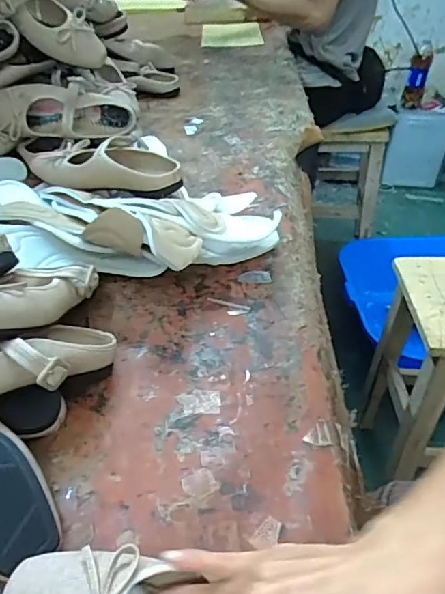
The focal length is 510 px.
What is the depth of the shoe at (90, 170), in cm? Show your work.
Opposite edges: (19, 153), (181, 169)
Real size across the view ~ 22.8 cm
Size in pixels = sqrt((181 - 19)**2 + (169 - 153)**2) = 163 px
Depth = focal length * real size / size in pixels = 510 * 22.8 / 163 = 71.3 cm
